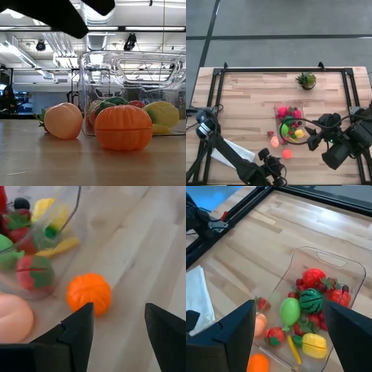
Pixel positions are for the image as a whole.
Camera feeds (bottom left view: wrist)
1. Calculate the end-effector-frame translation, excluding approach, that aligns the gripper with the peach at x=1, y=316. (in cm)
left by 11.1, down by 3.4
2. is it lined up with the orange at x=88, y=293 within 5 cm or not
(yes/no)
yes
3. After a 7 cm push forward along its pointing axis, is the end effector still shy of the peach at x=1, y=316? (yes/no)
no
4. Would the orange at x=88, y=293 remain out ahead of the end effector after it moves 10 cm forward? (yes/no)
no
